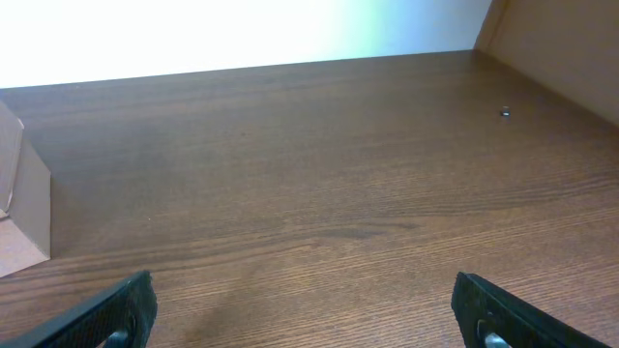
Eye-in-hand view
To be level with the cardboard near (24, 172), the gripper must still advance 18.2 cm.
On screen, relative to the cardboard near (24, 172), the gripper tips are lower.
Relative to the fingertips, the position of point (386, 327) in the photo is lower.
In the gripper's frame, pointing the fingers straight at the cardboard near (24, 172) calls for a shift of 25.6 cm to the left and 4.5 cm down.
